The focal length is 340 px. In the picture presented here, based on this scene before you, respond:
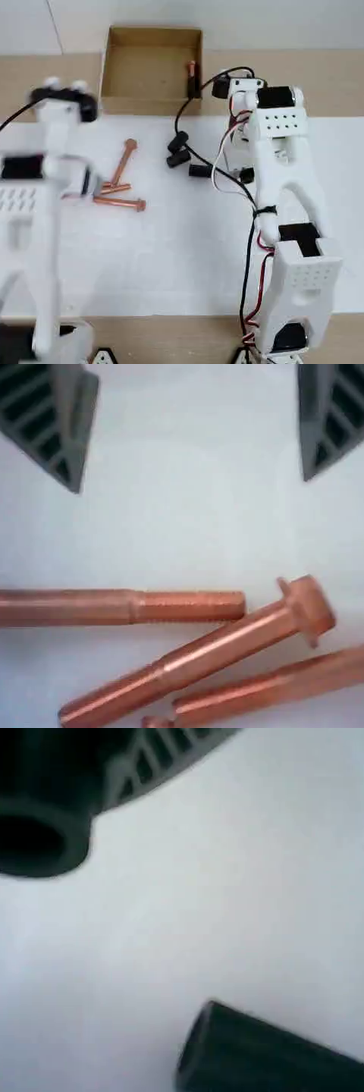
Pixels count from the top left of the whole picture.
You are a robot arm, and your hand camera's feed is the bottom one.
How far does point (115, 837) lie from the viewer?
0.579 feet

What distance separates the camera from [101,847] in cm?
17.9

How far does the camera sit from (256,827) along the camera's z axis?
0.172 meters

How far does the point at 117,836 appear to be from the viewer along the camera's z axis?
176 mm

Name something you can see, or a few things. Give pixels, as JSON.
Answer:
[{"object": "black sleeve", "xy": [19, 830]}]

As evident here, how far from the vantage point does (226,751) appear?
0.158m

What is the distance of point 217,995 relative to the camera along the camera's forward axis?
215 mm

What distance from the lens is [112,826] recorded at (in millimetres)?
174
